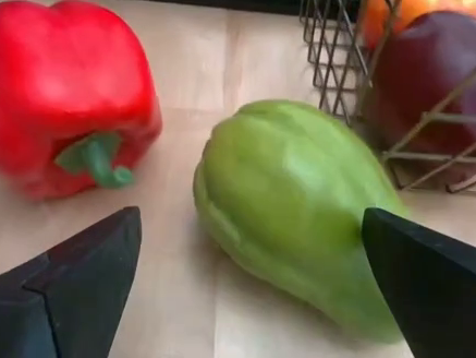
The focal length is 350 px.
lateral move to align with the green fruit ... Right by 0.5 inches.
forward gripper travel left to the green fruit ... 0.2 inches.
